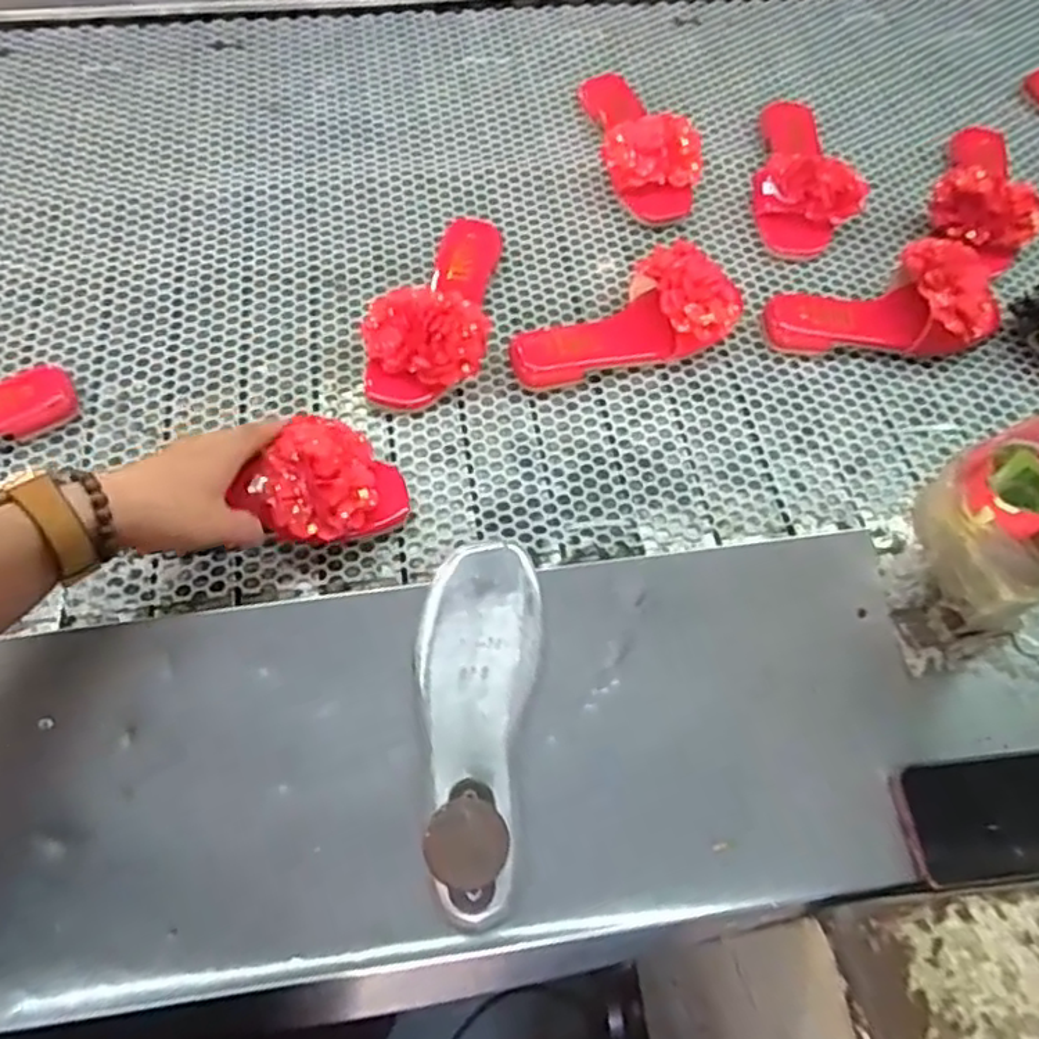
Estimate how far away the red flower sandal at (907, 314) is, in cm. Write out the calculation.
Edge pixels: (762, 313), (1000, 311)
Real size: about 22.8 cm
Size in pixels = sqrt((1000 - 762)^2 + (313 - 311)^2) = 238 px
Focal length: about 800 px
Distance = focal length * real size / size in pixels = 800 * 22.8 / 238 = 76.6 cm
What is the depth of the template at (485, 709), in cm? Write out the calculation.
Edge pixels: (497, 543), (451, 918)
Real size: about 24.5 cm
Size in pixels = sqrt((497 - 451)^2 + (918 - 543)^2) = 378 px
Distance = focal length * real size / size in pixels = 800 * 24.5 / 378 = 51.9 cm
